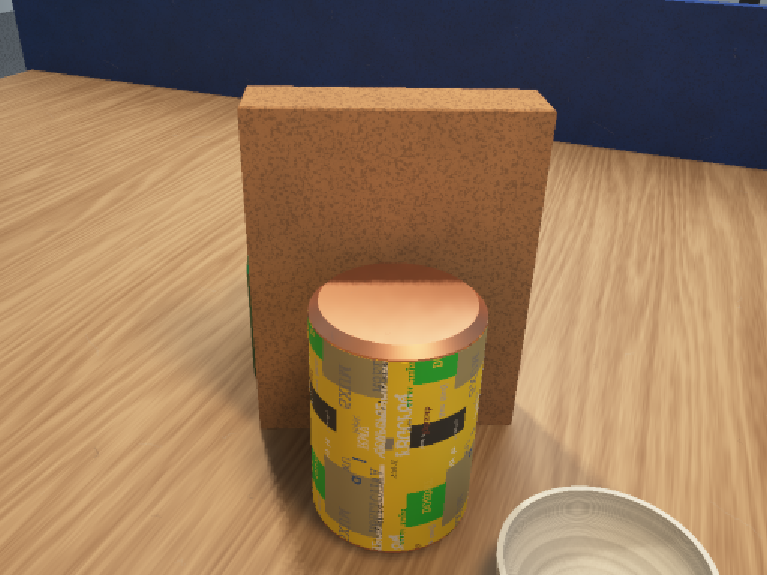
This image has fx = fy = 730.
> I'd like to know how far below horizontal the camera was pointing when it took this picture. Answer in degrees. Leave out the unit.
29
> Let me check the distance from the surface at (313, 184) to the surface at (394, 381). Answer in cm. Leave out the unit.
10.2
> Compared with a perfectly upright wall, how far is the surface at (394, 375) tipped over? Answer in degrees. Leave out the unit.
0
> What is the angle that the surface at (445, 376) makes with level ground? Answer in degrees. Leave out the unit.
90
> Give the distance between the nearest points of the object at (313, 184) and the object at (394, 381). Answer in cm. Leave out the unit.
1.3
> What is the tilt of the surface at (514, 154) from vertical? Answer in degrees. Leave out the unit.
0
